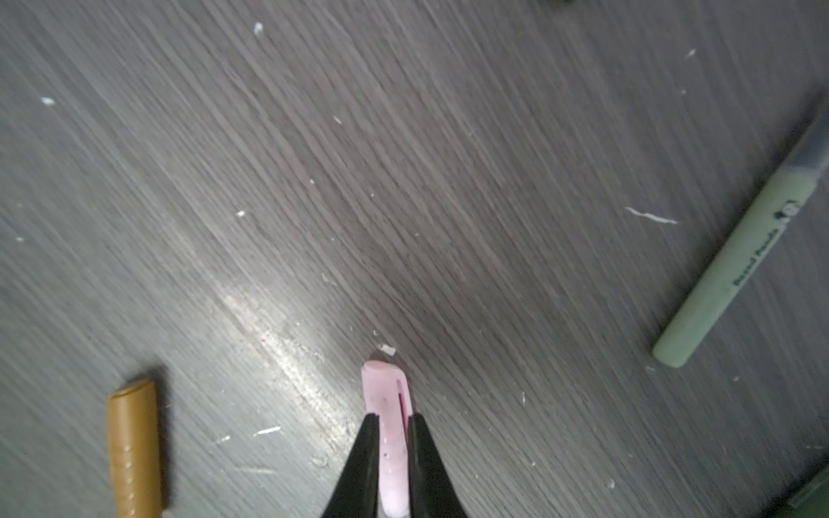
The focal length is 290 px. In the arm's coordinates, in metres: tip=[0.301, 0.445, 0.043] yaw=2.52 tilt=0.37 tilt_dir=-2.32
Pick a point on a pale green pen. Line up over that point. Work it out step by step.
Pale green pen: at (675, 351)
Spot straight below the gripper: (390, 393)
Offset right in the image ≈ 0.114 m
Offset up in the image ≈ 0.014 m
Image right, in the arm's axes = (cos(yaw), sin(yaw)) = (cos(2.52), sin(2.52)) = (-0.813, 0.582)
Image up, in the arm's axes = (-sin(yaw), cos(yaw)) = (-0.582, -0.813)
Move = offset right × image right + offset up × image up = 0.114 × (-0.813, 0.582) + 0.014 × (-0.582, -0.813) = (-0.101, 0.055) m
Target = tip + move = (0.301, 0.445) + (-0.101, 0.055) = (0.200, 0.500) m
Length of the move = √((-0.101)² + 0.055²) = 0.115 m
Lined up to begin with (within 0.02 m)? 0.115 ≥ 0.02, so no
